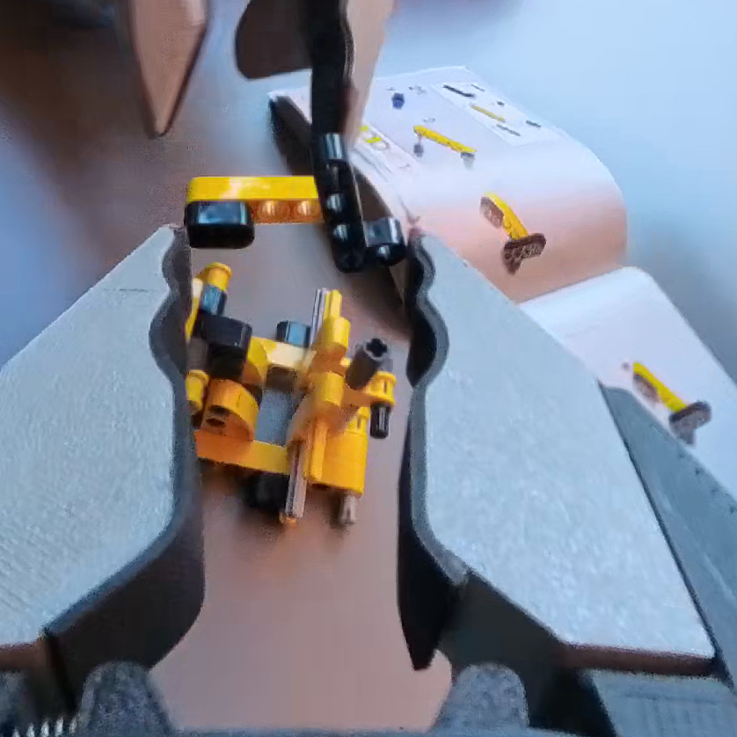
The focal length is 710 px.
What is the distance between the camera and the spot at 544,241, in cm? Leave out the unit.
25.4
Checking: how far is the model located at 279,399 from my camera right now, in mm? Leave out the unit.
207
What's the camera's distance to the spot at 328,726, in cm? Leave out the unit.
17.4
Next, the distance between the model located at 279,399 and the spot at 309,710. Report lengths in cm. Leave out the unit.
7.9
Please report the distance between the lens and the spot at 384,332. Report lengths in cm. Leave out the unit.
23.3
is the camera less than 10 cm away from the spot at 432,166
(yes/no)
no
